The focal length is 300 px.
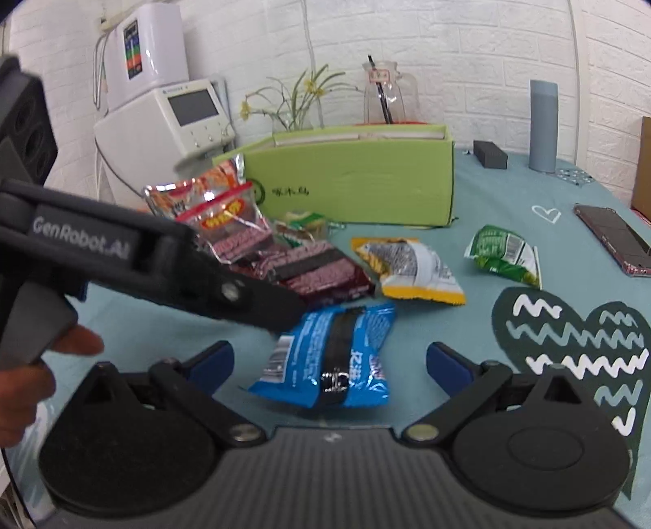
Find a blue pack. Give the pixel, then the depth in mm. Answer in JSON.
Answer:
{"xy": [330, 358], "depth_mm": 145}

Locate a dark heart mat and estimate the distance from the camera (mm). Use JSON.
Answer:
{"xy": [570, 338], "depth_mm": 156}

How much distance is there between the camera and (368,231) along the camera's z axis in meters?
0.313

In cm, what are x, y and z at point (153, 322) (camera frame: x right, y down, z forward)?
(-15.9, 4.5, 22.8)

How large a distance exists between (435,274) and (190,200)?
24.1 cm

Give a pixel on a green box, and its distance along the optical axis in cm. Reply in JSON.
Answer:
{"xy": [358, 183], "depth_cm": 30.5}

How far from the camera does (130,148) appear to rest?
699 millimetres

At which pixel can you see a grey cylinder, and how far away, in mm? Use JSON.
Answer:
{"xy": [543, 126], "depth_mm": 427}

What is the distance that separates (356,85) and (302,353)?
72.2 cm

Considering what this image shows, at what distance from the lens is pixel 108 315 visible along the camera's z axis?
0.796 feet

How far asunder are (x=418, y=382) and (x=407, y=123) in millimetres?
624

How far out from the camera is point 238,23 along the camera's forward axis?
24.72 inches

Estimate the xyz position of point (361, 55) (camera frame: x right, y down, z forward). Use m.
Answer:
(0.065, -0.532, 0.607)

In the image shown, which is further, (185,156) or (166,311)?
(185,156)

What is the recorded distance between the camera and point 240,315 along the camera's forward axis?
0.349ft

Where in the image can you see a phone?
(614, 240)

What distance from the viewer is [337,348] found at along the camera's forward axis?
0.489ft

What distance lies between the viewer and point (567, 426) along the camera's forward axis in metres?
0.047

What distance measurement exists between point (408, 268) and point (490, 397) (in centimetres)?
12.9

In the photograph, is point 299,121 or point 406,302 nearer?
point 406,302

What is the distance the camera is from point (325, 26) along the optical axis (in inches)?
23.03

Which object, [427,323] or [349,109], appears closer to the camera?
[427,323]

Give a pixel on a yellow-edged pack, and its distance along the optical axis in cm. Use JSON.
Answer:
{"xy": [407, 265], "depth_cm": 19.5}
